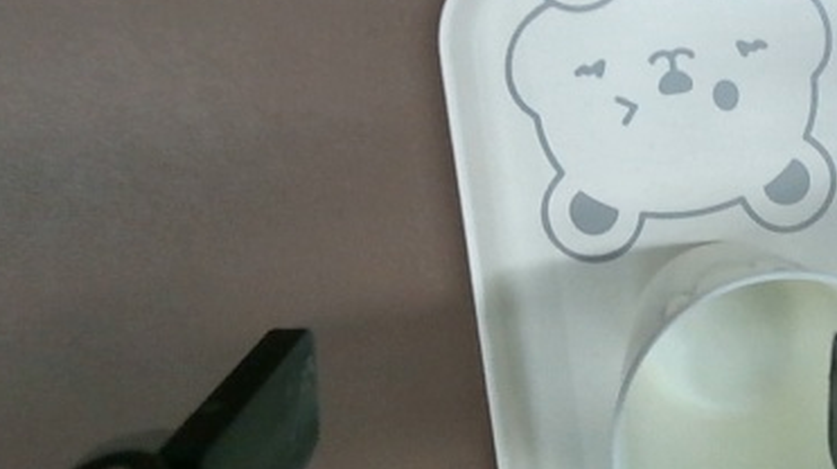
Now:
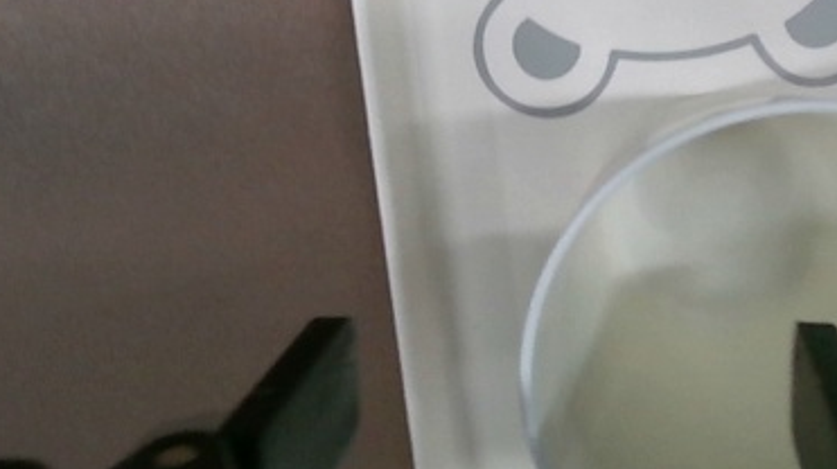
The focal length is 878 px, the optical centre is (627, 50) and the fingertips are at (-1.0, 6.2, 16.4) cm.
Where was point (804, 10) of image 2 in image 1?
[777, 177]
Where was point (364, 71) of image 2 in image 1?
[467, 234]
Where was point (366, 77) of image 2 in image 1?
[469, 240]
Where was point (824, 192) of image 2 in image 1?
[800, 327]
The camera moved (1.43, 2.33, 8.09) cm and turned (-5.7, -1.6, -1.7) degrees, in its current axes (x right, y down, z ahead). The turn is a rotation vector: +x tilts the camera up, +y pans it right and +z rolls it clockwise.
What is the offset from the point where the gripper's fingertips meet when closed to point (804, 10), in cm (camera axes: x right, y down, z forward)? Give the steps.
Match in image 1: (777, 177)
Lens distortion: small
With the camera's turn undone = (777, 177) rotated by (5.7, 1.6, 1.7) degrees = (798, 94)
Parallax in y = 94 - 10 = 84 px
Pixels from centre = 94 - 50 = 44 px
Depth = (focal length × move down - pixels from centre × move ahead) / parallax = (878 × 2.33 - 44 × 8.09) / 84 = (2045.74 - 355.96) / 84 = 1689.78 / 84 = 20.1 cm
Right of the camera = (x - centre x) × depth / focal length = (804 - 627) × 20.1 / 878 = 4.1 cm
Down from the camera = (y - centre y) × depth / focal length = (10 - 50) × 20.1 / 878 = -0.9 cm
Offset = (right, down, depth) - fingertips = (4.1, -0.9, 20.1) - (-1.0, 6.2, 16.4) = (5.1, -7.1, 3.7) cm
If I closed now, would that point be between the fingertips? no
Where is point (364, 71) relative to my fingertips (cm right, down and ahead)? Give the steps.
Match in image 1: (467, 234)
Lens distortion: small
With the camera's turn undone = (467, 234) rotated by (5.7, 1.6, 1.7) degrees = (490, 139)
Parallax in x = 490 - 364 = 126 px
Pixels from centre = 490 - 627 = -137 px
Depth = (focal length × move right - pixels from centre × move ahead) / parallax = (878 × 1.43 - (-137) × 8.09) / 126 = (1255.54 - (-1108.33)) / 126 = 2363.87 / 126 = 18.8 cm
Right of the camera = (x - centre x) × depth / focal length = (364 - 627) × 18.8 / 878 = -5.6 cm
Down from the camera = (y - centre y) × depth / focal length = (71 - 50) × 18.8 / 878 = 0.4 cm
Offset = (right, down, depth) - fingertips = (-5.6, 0.4, 18.8) - (-1.0, 6.2, 16.4) = (-4.6, -5.8, 2.4) cm
If I closed now, would that point be between the fingertips? no
